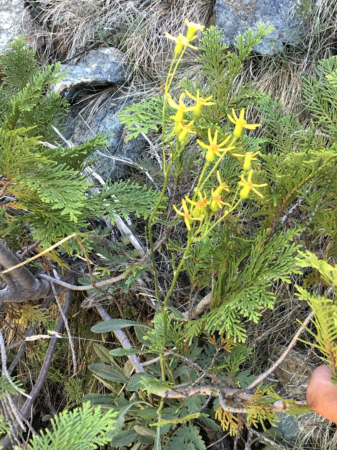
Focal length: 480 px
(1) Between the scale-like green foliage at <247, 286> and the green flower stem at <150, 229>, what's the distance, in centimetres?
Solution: Around 8.4 cm, point to point.
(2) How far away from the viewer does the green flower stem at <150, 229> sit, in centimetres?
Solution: Around 33.2 cm.
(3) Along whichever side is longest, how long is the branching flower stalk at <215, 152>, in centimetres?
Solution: 24.9 cm.
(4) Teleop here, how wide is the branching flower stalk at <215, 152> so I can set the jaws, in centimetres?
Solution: Somewhere near 6.4 cm.
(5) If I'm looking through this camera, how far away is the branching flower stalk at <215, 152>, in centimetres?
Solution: It's about 30.2 cm away.
